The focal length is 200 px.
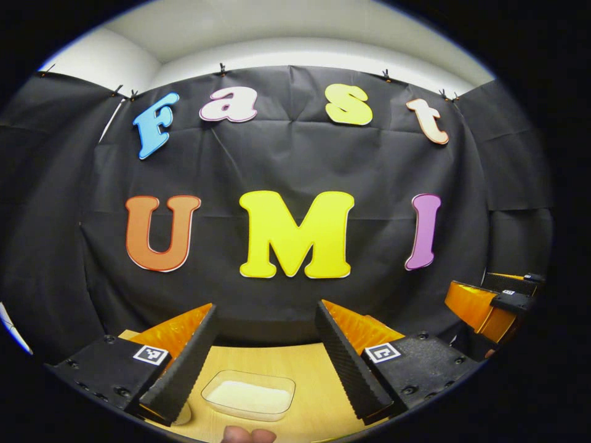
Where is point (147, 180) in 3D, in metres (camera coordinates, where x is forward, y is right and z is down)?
(0.555, -0.540, -0.178)

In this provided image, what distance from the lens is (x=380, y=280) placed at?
545mm

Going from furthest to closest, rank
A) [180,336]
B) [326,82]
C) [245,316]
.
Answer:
[326,82]
[245,316]
[180,336]

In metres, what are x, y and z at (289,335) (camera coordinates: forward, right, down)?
(0.545, -0.006, 0.429)

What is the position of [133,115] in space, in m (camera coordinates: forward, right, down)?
(0.560, -0.757, -0.606)

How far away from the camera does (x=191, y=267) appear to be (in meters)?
0.516

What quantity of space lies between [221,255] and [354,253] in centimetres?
38.4

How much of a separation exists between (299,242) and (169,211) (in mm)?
434

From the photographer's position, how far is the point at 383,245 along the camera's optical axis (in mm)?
540

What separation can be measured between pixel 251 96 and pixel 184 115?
0.896 feet

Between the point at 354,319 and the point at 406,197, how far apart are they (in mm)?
573

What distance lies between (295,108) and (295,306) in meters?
0.711

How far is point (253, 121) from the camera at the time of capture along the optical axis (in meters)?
0.544

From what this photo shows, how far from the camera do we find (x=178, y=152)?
0.562 meters

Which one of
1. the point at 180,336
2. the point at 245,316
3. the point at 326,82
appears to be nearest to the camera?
the point at 180,336

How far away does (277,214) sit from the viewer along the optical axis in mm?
525

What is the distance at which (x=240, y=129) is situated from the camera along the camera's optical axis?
0.542 m

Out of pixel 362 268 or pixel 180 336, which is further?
pixel 362 268

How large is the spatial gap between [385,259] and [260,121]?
0.626 m

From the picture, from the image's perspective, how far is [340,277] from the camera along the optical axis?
52.9cm

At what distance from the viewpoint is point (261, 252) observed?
0.520 m
